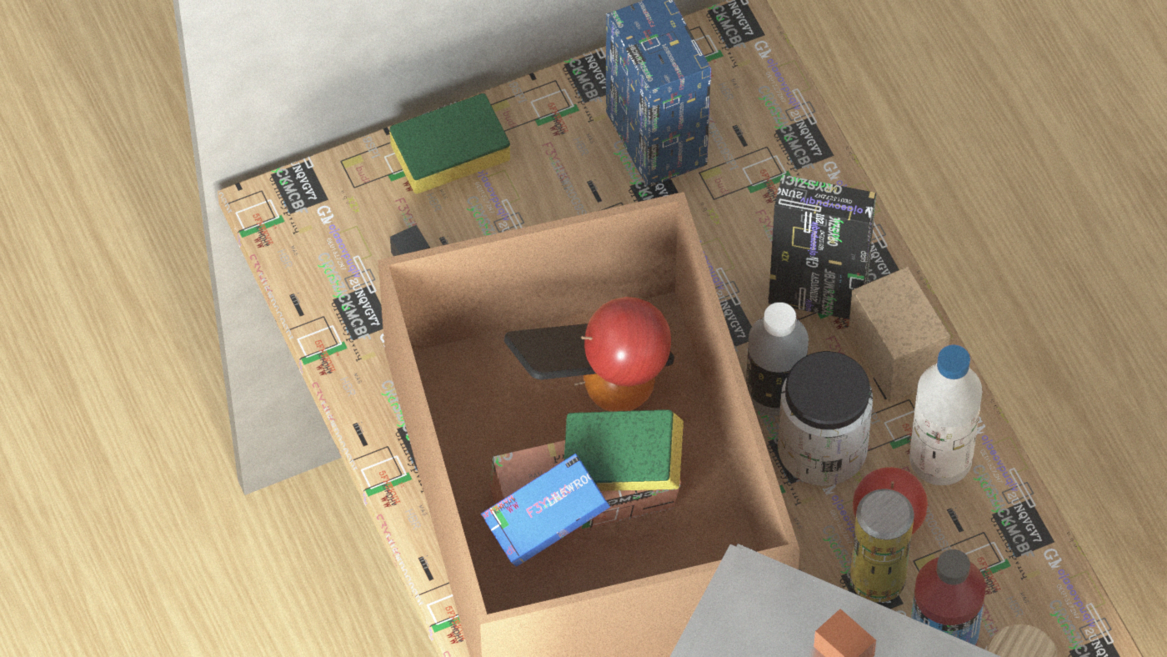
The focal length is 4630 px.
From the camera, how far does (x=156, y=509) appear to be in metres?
5.17

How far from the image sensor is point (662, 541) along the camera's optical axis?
4416 mm

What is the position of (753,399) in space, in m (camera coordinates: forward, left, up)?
(4.485, -0.164, -0.069)

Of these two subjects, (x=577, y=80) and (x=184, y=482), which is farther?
(x=184, y=482)

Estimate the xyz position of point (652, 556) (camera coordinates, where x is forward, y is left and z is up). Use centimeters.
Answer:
(440.8, -6.5, -21.7)

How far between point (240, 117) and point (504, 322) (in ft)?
1.09

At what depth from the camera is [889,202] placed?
17.655 feet

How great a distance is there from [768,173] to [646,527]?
423mm

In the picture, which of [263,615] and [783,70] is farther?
[263,615]

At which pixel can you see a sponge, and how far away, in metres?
(449, 142), 4.615 metres

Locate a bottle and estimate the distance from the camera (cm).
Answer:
[773, 355], 440.3 cm

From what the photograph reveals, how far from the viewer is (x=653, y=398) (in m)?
4.50

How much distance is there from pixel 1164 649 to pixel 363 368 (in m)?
1.07

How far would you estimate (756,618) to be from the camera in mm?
4015

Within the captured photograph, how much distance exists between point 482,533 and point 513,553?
6.53 inches

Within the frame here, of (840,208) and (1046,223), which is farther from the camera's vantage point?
(1046,223)

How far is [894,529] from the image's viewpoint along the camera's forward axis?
4274mm

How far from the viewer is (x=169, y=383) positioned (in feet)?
17.25

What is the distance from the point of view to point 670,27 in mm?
4513
